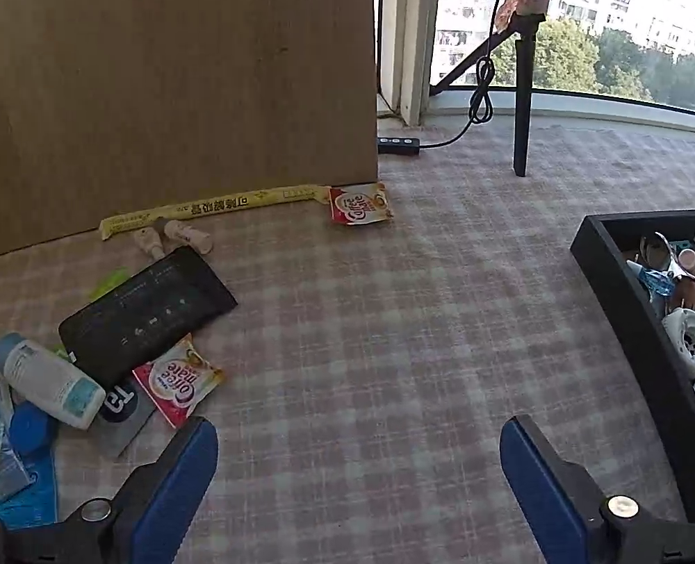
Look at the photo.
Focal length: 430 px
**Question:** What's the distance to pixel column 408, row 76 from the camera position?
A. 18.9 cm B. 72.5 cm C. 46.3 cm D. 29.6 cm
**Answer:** C. 46.3 cm

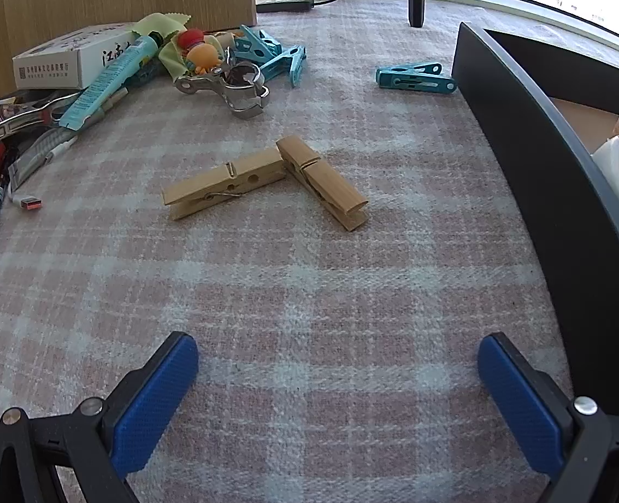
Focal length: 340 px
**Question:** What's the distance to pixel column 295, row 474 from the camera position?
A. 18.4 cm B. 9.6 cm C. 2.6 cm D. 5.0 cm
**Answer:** B. 9.6 cm

